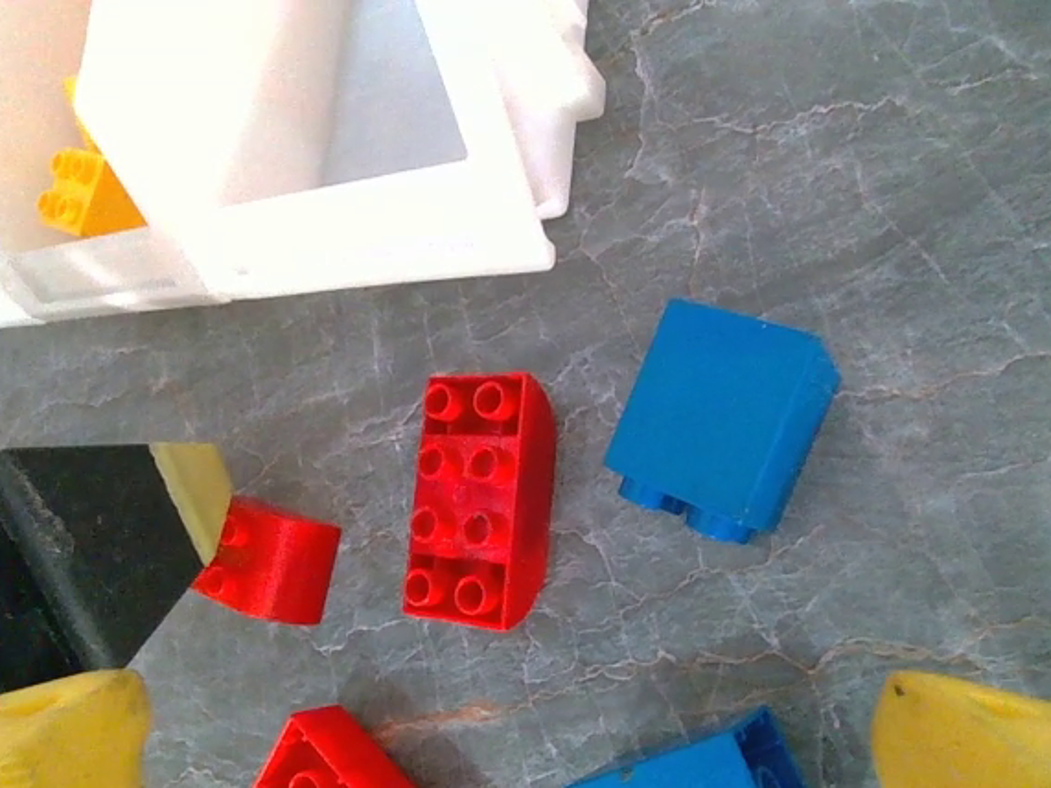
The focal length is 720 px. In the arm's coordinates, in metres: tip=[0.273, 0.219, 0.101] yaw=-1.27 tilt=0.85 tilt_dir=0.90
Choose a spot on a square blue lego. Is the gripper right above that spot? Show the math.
Square blue lego: pixel (733, 391)
Going straight down, the gripper lands at: (715, 658)
Error right in the picture ≈ 0.017 m
Error up in the picture ≈ 0.053 m
Picture right, in the arm's axes = (cos(yaw), sin(yaw)) = (cos(-1.27), sin(-1.27)) = (0.296, -0.955)
Picture up, in the arm's axes = (-sin(yaw), cos(yaw)) = (0.955, 0.296)
Move = error right · picture right + error up · picture up = 0.017 · (0.296, -0.955) + 0.053 · (0.955, 0.296) = (0.056, -0.001) m
Goal = tip + move = (0.273, 0.219) + (0.056, -0.001) = (0.329, 0.218) m
Length of the move = √(0.056² + (-0.001)²) = 0.056 m
Lined up (within 0.02 m)? 0.056 ≥ 0.02, so no
